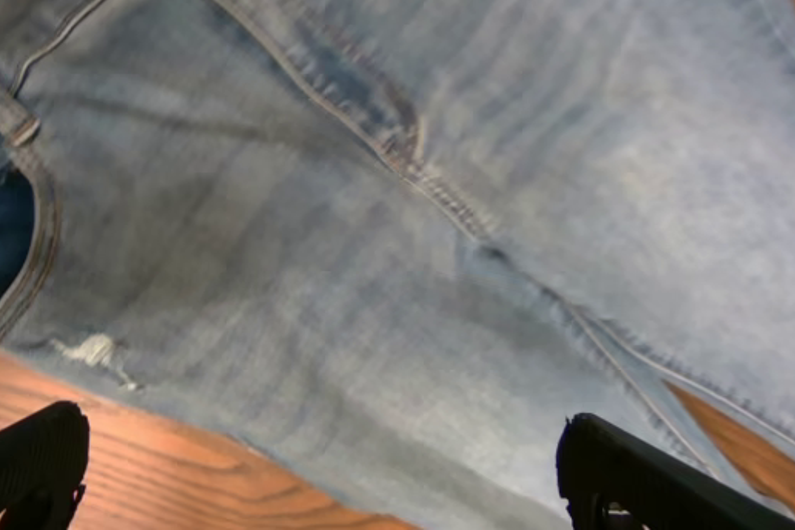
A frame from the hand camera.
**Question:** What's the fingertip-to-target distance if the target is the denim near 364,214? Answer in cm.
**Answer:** about 18.0cm

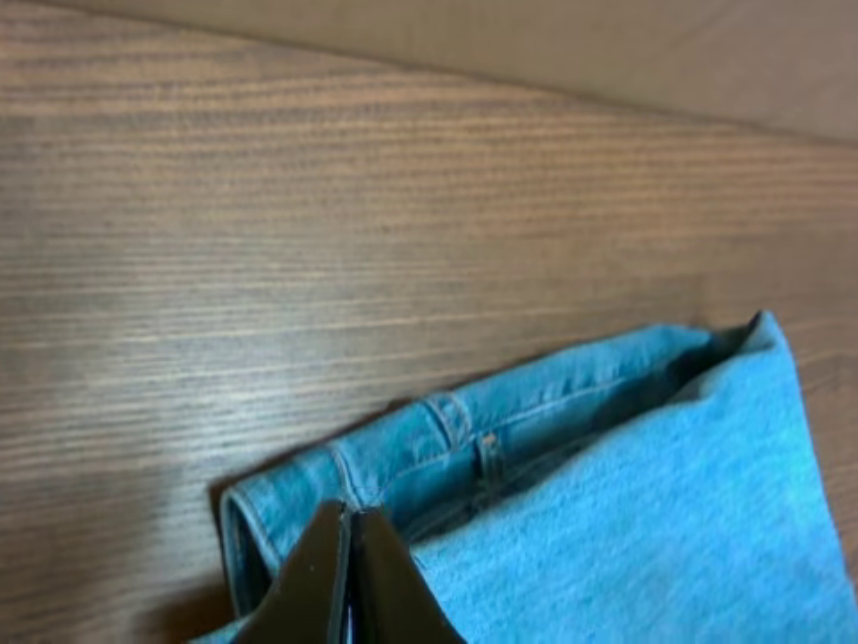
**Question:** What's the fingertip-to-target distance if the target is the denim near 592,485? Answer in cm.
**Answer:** about 16.7cm

